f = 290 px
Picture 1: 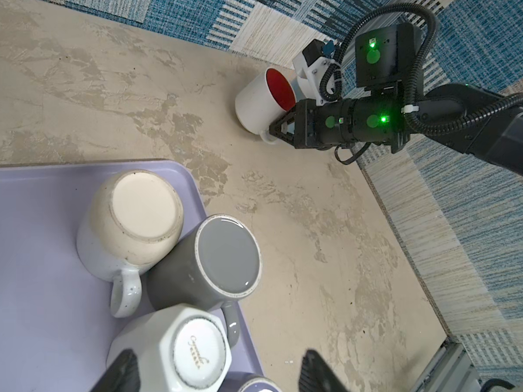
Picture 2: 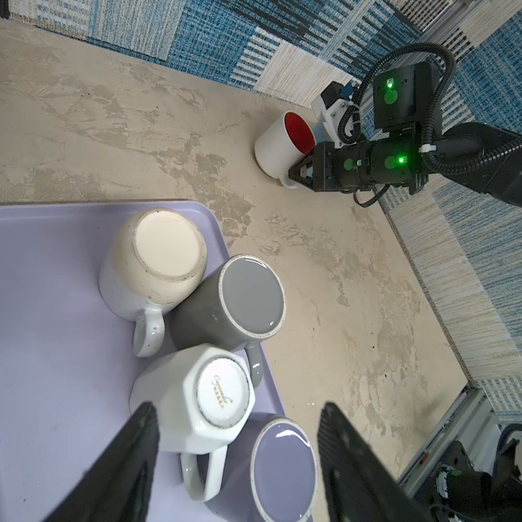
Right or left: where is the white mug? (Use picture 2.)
left
